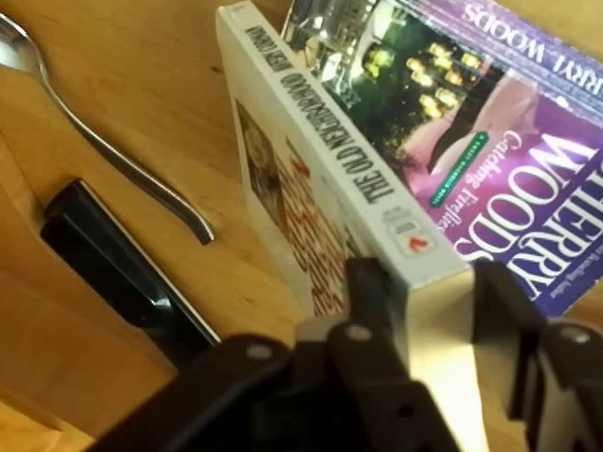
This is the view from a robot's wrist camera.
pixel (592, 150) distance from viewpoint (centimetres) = 26.3
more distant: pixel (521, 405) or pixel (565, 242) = pixel (565, 242)
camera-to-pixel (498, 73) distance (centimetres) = 26.1
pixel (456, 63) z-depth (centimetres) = 26.5
